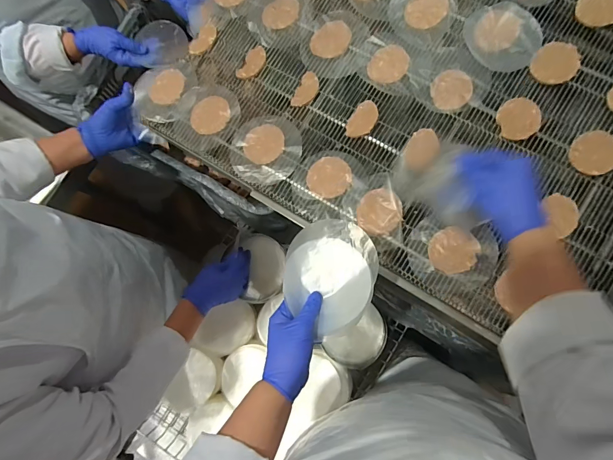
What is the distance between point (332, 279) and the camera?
484 millimetres

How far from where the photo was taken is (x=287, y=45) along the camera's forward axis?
658mm

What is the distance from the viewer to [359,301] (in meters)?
0.464

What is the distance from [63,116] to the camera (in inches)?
38.86

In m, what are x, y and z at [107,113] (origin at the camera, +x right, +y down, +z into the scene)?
(-0.371, -0.215, 0.671)

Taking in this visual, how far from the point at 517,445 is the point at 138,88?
2.632 feet

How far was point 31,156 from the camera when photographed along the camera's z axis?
62.8 cm

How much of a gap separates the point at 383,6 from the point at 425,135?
25.2 cm

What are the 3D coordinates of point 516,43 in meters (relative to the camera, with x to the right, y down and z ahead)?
(0.337, -0.299, 0.606)

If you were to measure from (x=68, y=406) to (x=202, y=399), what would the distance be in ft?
1.087

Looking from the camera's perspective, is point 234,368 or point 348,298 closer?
point 348,298

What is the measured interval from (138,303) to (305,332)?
14.25 inches

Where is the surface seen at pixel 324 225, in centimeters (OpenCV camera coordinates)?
(2.3, -0.5, 48.8)

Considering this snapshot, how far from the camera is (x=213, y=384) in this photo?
30.23 inches

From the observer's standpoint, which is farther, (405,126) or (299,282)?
(405,126)

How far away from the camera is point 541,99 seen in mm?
591

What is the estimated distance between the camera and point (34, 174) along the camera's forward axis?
0.630 metres

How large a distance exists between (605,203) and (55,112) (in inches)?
48.34

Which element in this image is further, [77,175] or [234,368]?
[77,175]

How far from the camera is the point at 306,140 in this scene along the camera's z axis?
2.026ft

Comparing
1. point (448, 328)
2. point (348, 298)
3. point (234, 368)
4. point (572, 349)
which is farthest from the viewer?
point (234, 368)

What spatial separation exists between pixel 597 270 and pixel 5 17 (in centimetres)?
114.2

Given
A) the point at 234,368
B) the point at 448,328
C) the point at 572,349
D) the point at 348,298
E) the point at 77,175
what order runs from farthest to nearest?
the point at 77,175, the point at 234,368, the point at 448,328, the point at 348,298, the point at 572,349
